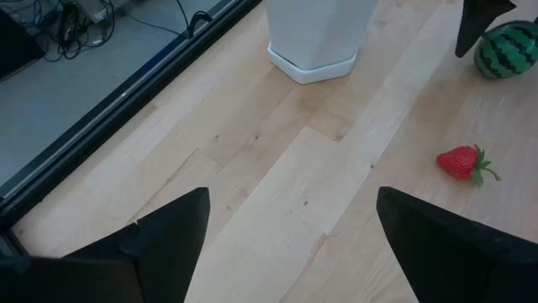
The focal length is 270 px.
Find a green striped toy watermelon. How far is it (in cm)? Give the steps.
Pixel: (507, 50)
Opposite edges: (506, 23), (506, 77)
Size in the image = 77 - 23 = 54 px
Real size ≈ 6.1 cm
Depth = focal length · real size / size in the image = 270 · 6.1 / 54 = 30.5 cm
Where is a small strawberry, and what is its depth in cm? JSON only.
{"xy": [462, 162], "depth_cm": 27.3}
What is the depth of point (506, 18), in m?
0.390
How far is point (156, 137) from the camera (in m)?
0.356
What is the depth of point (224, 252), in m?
0.278
